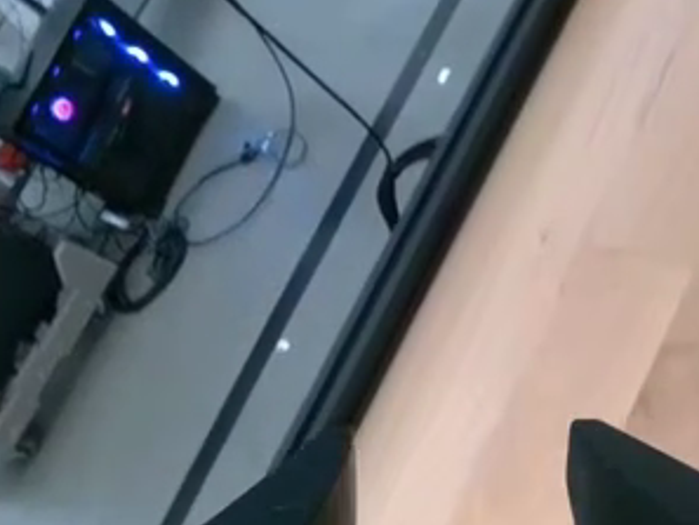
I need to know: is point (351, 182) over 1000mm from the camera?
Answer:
Yes
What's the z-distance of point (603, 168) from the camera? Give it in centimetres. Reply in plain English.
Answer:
Along the camera's viewing axis, point (603, 168) is 31.0cm out.
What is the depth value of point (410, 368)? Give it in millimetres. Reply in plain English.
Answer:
Point (410, 368) has a depth from the camera of 326mm.
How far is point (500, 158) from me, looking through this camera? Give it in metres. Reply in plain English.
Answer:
Point (500, 158) is at a depth of 0.350m.
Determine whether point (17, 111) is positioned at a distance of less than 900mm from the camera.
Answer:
No
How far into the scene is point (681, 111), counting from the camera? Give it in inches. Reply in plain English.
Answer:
Measured from the camera, point (681, 111) is 11.8in away.
